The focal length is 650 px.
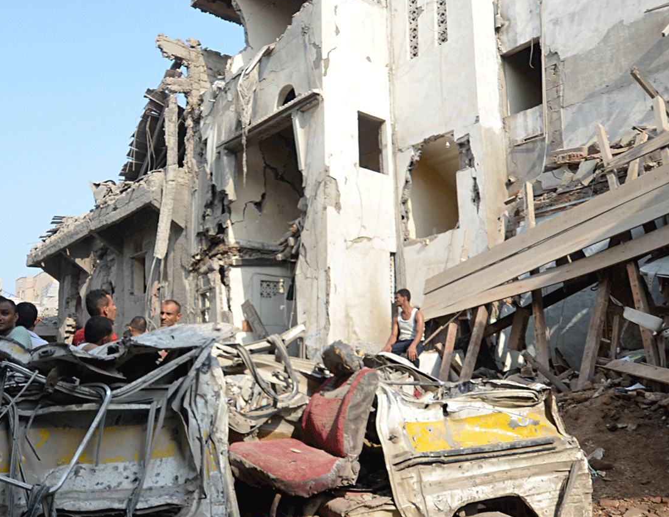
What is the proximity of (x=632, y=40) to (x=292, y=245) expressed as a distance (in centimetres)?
801

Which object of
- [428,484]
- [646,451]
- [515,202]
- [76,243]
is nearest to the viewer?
[428,484]

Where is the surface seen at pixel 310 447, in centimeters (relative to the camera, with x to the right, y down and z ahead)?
(-18, 134, 455)

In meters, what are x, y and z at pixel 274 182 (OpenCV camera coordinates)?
(-1.67, -2.01, 17.34)

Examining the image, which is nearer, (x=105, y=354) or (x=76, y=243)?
(x=105, y=354)

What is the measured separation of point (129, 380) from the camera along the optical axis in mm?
3779

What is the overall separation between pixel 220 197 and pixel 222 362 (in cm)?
1186

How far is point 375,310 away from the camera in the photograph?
1502 cm

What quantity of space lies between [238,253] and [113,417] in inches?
500

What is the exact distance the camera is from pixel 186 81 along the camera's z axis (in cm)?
1901

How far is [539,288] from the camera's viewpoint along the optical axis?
9.42m

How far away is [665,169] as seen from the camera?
27.0ft

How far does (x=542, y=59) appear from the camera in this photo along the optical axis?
1454 centimetres

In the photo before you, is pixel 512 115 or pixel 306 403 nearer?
pixel 306 403

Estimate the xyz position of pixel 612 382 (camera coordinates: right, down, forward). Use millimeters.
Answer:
(3368, 1539, 8452)

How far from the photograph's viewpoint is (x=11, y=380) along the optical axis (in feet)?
11.6

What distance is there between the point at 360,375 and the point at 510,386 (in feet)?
4.23

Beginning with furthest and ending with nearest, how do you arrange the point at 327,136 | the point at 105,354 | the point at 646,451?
1. the point at 327,136
2. the point at 646,451
3. the point at 105,354

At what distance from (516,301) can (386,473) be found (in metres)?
6.19

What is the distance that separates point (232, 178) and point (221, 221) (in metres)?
1.16

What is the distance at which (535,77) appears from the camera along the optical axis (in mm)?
15778

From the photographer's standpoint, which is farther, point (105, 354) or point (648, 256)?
point (648, 256)

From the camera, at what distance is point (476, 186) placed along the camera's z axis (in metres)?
14.4
